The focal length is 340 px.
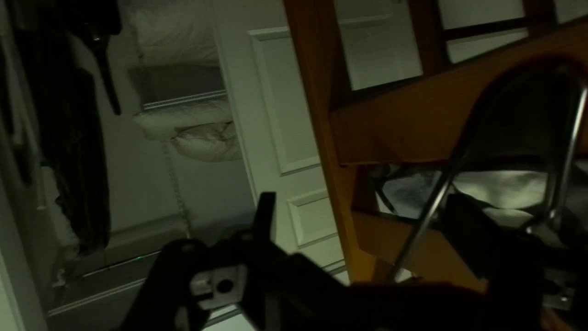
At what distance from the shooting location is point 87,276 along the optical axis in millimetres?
1532

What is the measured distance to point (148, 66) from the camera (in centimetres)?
178.7

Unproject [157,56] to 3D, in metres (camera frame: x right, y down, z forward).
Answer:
(-0.678, -0.540, 1.649)

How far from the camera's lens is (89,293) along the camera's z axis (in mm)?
1393

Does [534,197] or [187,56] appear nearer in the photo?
[534,197]

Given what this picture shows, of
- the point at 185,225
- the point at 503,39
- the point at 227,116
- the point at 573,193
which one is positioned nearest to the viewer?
the point at 573,193

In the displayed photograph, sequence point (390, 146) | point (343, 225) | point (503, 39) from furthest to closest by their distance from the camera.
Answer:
1. point (503, 39)
2. point (343, 225)
3. point (390, 146)

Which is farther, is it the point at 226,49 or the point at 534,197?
the point at 226,49

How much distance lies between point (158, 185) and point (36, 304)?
76.4 cm

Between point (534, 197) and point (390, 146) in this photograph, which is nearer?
point (534, 197)

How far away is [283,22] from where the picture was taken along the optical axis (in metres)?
1.347

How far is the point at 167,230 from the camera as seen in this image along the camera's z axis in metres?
1.828

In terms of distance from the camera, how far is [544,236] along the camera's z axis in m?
0.278

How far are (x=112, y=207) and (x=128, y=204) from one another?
7.8 cm

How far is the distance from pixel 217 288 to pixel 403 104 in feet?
1.053

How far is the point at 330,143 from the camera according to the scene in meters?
0.559

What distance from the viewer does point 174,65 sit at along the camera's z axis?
5.977 feet

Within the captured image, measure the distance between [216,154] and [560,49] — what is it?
4.854 feet

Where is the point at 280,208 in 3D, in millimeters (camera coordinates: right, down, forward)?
(-64, 168, 1344)

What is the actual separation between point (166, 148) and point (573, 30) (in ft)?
6.043

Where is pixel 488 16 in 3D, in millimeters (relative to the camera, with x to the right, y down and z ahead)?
(443, -347, 779)

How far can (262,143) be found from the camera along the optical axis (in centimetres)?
132.3

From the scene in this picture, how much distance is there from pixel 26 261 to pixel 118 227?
22.00 inches
